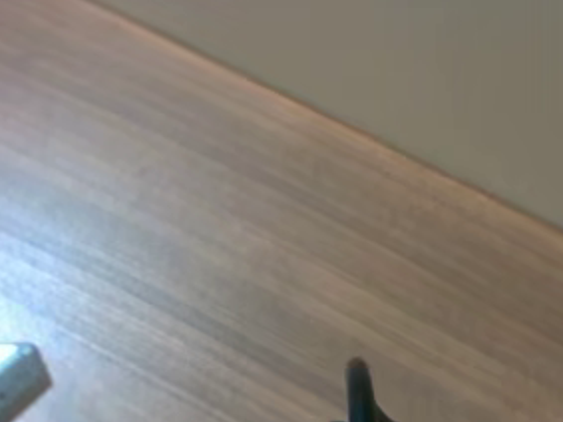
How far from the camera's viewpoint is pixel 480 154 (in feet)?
1.714

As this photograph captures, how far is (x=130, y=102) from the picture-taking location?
598mm

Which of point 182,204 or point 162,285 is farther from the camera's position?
point 182,204

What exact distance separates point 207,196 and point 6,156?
168 mm

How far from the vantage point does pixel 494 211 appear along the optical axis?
53.8 cm

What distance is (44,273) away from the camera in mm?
504

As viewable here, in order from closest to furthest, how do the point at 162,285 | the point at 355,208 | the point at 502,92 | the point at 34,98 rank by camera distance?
the point at 502,92, the point at 162,285, the point at 355,208, the point at 34,98

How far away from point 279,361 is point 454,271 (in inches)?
6.18

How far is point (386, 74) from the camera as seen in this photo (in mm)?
518

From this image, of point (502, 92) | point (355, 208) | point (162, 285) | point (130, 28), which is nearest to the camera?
point (502, 92)

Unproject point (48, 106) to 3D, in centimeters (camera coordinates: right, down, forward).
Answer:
(-19.9, -9.1, 59.3)

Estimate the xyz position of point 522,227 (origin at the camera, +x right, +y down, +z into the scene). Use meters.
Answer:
(0.206, 0.014, 0.530)

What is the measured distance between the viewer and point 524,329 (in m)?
0.480

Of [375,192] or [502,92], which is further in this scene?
[375,192]

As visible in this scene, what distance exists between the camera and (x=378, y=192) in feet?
1.800

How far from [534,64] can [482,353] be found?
0.215m

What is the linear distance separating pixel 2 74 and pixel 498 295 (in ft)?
1.553

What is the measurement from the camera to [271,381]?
460 millimetres

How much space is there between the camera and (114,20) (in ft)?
2.145

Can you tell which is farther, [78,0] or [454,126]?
[78,0]

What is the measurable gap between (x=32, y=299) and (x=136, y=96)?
20.5cm

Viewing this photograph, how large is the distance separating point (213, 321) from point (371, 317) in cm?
11.7

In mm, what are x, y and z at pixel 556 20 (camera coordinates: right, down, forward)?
(180, -125, 402)
